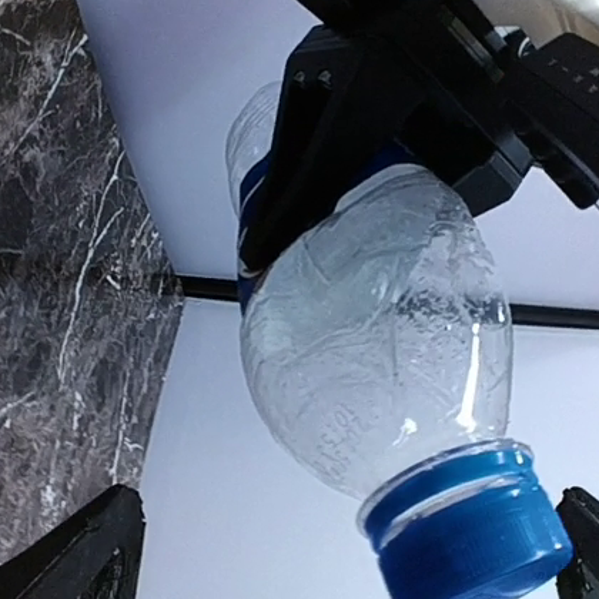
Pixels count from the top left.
left or right for the dark blue cap at pixel 465,556

right

